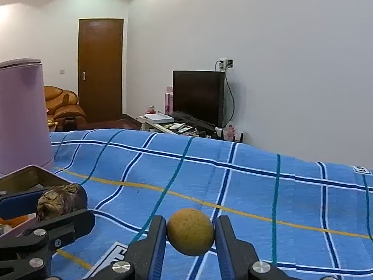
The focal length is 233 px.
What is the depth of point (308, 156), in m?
1.292
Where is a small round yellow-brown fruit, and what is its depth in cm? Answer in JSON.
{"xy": [190, 232], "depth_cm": 11.4}
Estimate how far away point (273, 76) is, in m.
1.410
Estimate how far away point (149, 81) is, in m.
3.210
